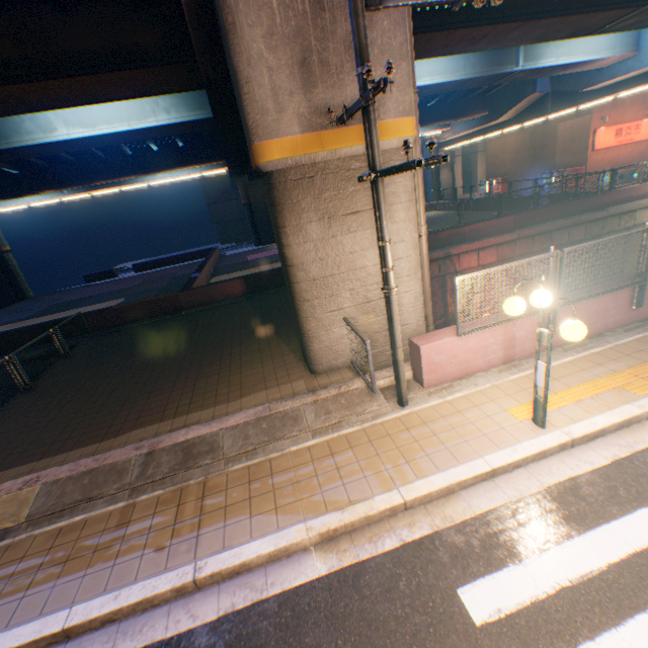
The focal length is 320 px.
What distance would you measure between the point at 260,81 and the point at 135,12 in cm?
556

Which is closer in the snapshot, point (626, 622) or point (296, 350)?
point (626, 622)

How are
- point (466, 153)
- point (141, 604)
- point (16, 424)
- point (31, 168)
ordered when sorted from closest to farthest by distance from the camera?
point (141, 604), point (16, 424), point (31, 168), point (466, 153)

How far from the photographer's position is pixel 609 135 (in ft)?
87.0

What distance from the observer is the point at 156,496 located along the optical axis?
533cm

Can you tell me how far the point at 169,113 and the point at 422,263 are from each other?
1233cm

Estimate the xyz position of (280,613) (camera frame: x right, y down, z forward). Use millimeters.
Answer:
(-487, 3271, 3666)

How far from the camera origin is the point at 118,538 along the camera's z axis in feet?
15.5

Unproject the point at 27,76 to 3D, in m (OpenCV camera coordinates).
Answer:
(-7.18, -6.00, 7.85)

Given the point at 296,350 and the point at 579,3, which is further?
the point at 579,3

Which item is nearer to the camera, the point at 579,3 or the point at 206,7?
the point at 206,7

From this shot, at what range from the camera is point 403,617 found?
11.2 ft

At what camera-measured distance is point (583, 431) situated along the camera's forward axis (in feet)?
16.2

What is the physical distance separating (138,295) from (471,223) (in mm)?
21295

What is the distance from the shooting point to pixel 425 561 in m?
3.88

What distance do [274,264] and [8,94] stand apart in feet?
51.0

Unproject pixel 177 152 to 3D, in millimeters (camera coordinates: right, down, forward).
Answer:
(-10372, -12166, 22969)

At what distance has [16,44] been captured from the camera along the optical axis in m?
7.63

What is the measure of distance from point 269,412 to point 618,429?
19.3 feet

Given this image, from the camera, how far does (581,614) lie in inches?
125

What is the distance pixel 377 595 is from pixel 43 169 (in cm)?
2943

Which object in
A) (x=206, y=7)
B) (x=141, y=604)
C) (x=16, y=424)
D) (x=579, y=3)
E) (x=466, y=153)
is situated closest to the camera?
(x=141, y=604)

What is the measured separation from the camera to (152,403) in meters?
7.85
